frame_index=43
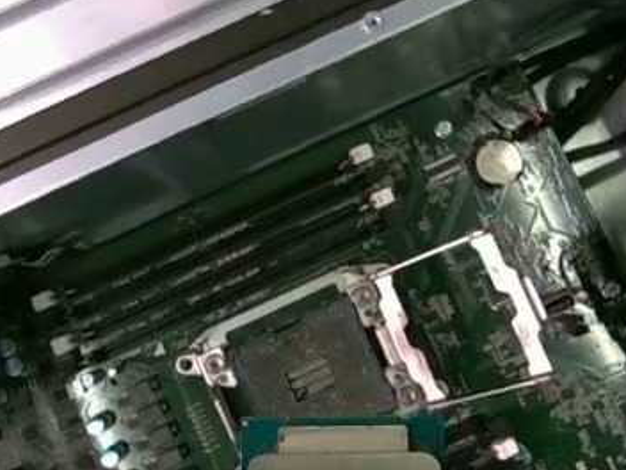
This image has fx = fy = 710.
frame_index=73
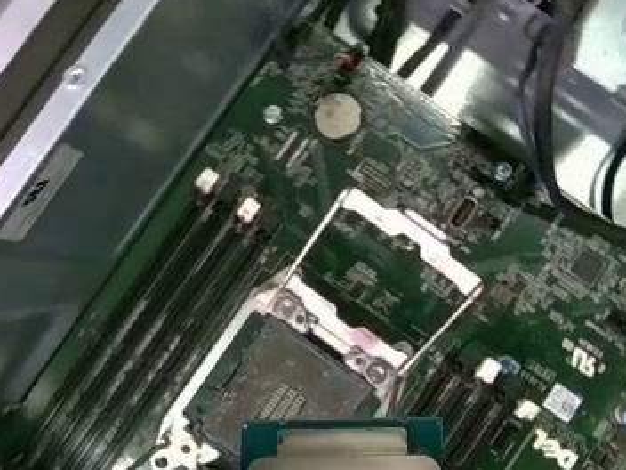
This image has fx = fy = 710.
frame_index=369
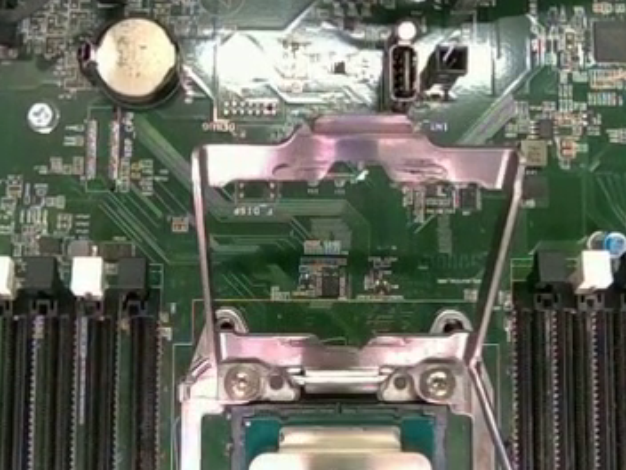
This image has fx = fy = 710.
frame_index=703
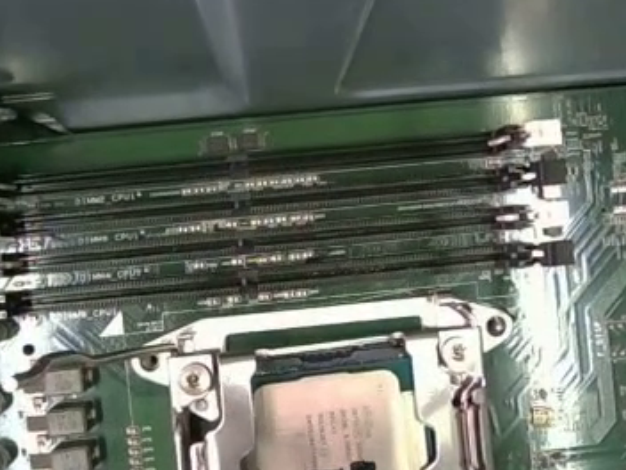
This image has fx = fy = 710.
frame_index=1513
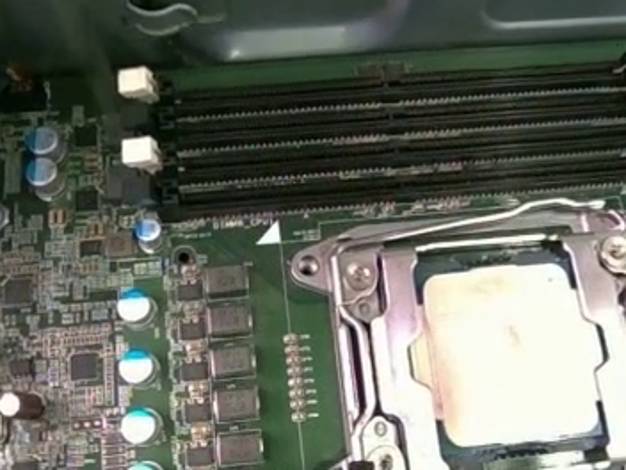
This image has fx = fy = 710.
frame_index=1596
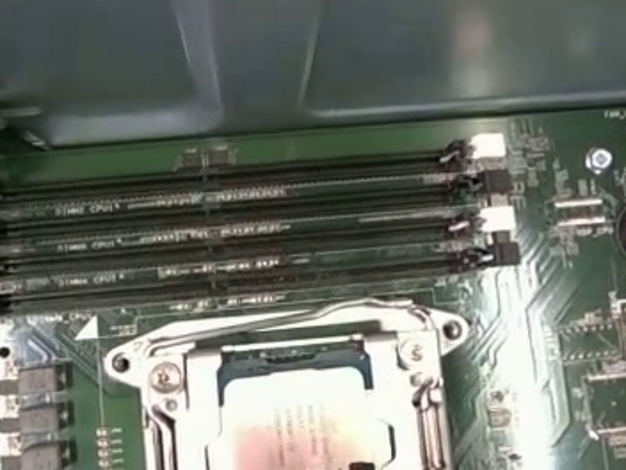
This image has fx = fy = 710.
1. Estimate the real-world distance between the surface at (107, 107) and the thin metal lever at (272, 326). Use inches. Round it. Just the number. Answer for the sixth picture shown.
3
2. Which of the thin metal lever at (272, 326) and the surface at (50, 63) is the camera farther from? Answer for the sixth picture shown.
thin metal lever at (272, 326)
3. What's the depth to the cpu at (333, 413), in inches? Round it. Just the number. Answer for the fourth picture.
7
